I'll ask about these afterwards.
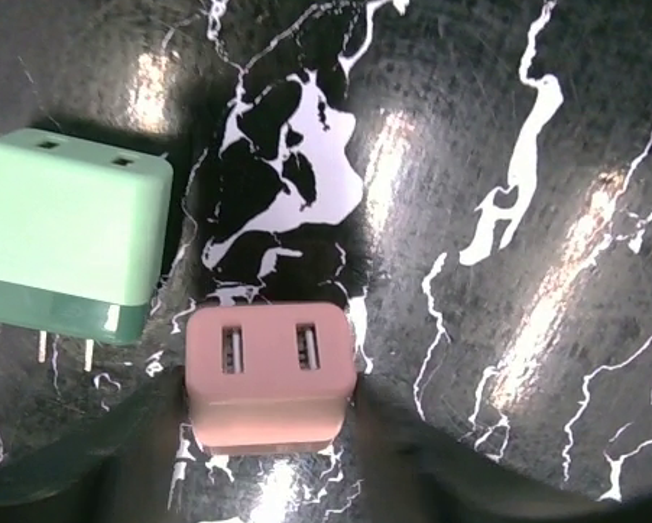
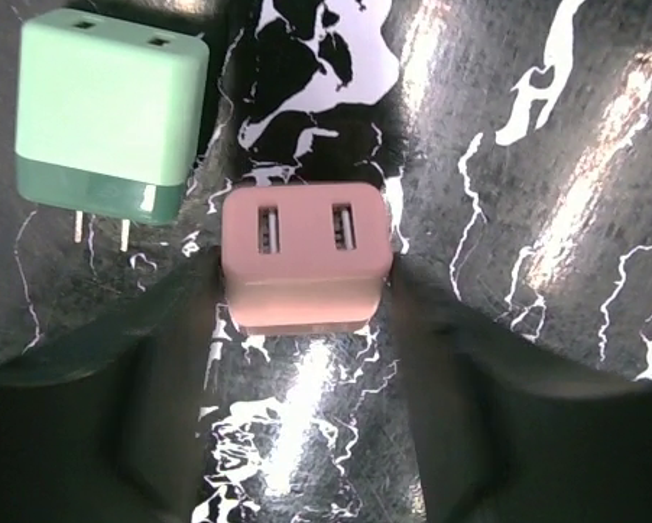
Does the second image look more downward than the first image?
Yes.
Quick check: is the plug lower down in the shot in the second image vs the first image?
No.
